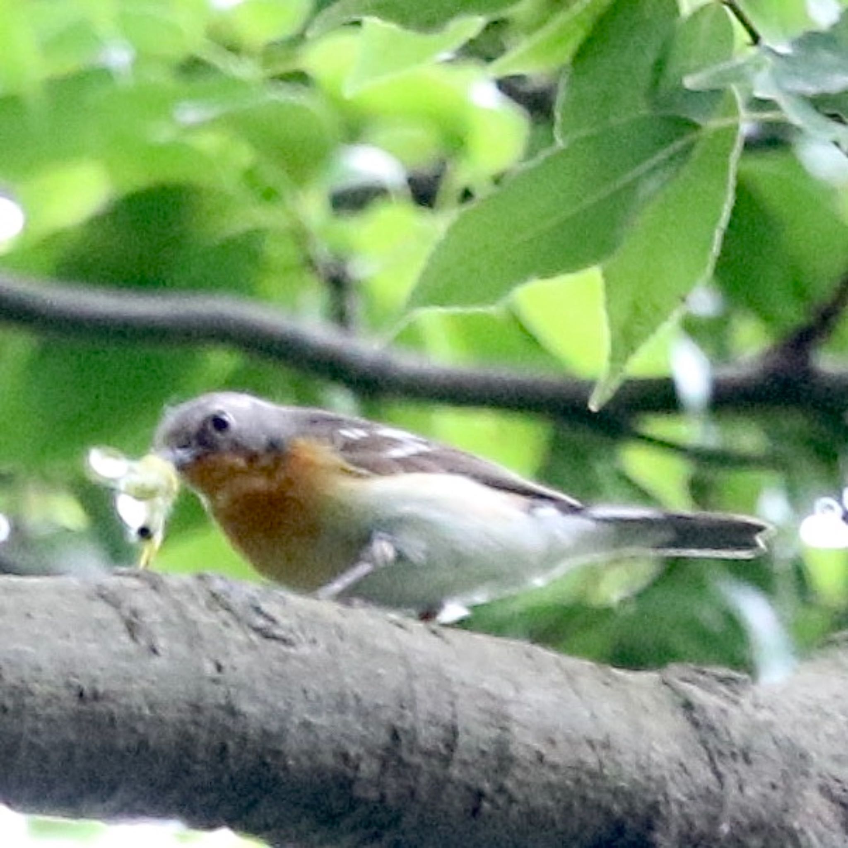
Prompt: how long is the bird near (403, 510) actually, not in the image
Response: I'd put the bird near (403, 510) at 13 cm.

Prompt: How far away from the viewer does the bird near (403, 510) sit?
Response: Looks like 55 cm.

